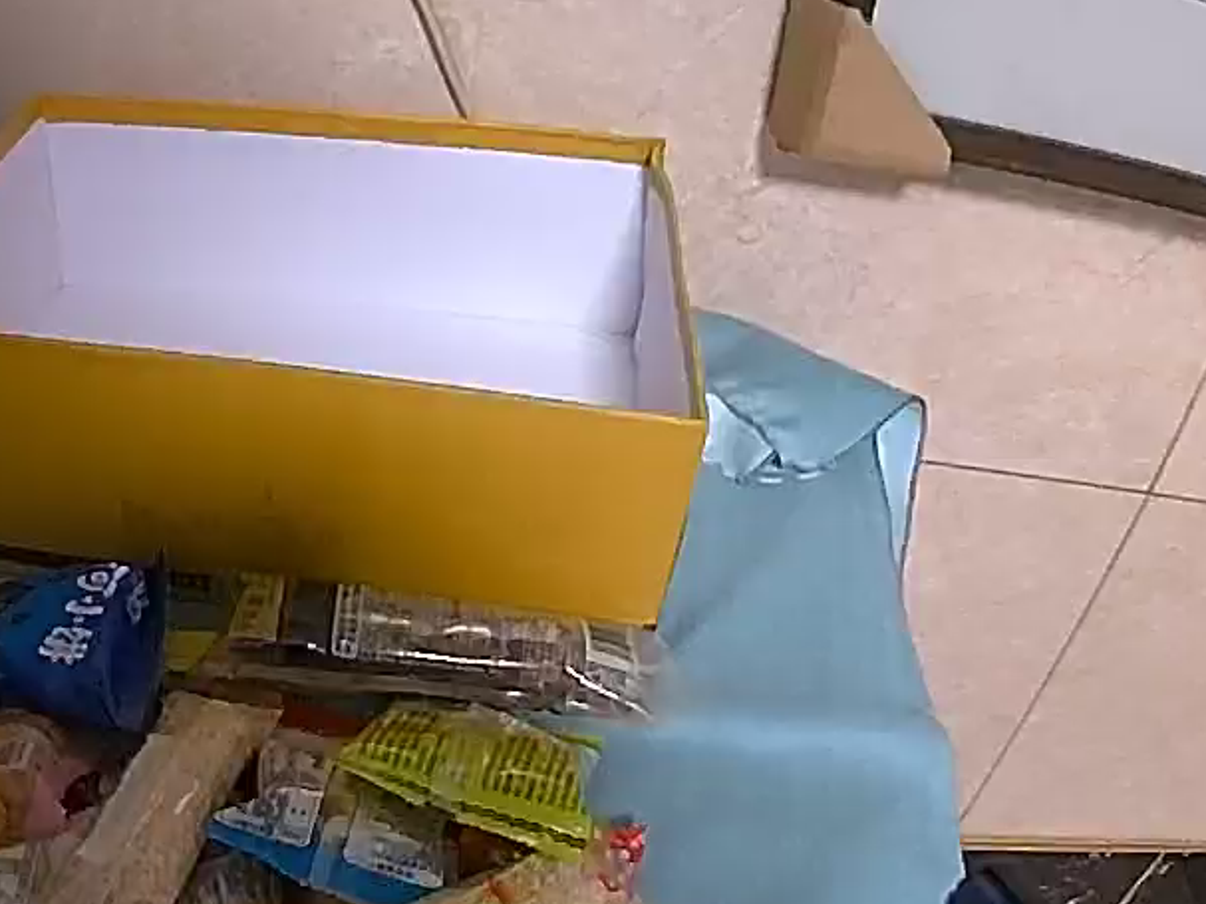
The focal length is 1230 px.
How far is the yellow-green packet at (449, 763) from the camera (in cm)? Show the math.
Real size: about 7.4 cm
Edges: (352, 738), (586, 800)
Size in pixels = sqrt((586 - 352)^2 + (800 - 738)^2) = 242 px
Distance from the camera = focal length * real size / size in pixels = 1230 * 7.4 / 242 = 37.6 cm
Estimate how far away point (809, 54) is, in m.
0.526
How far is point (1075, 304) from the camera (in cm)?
63.5
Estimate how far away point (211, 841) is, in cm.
36.2
